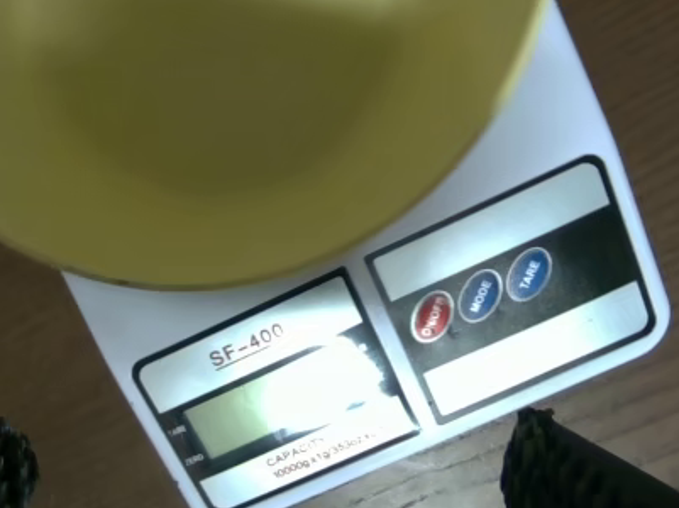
### I want to know the distance between the gripper fingertips and the bowl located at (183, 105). Measure in inches.
About 3.2 in from the bowl.

### Hey, is the hand aimed at the scale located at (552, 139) to within about 2 in?
No.

### How far forward along the approach axis does the scale sit relative to the gripper's fingertips in inches?
I'd say 2.9 in.

